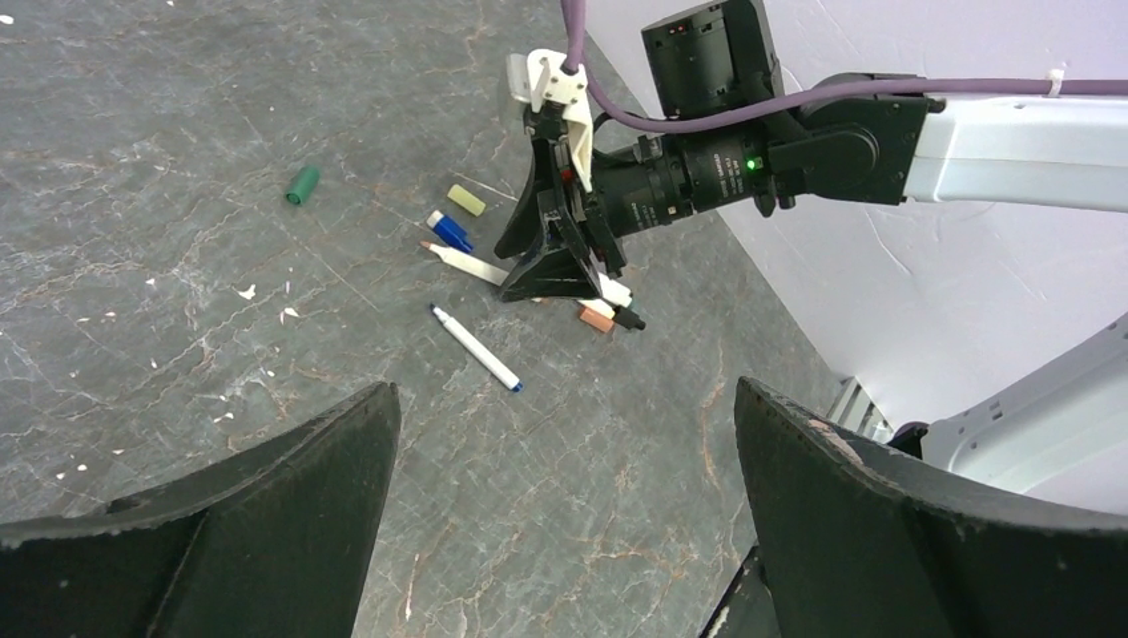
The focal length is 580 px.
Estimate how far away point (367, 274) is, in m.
0.39
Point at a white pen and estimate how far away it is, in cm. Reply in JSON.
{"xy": [459, 332], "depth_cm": 40.3}
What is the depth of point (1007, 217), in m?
0.63
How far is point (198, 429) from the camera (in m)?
0.28
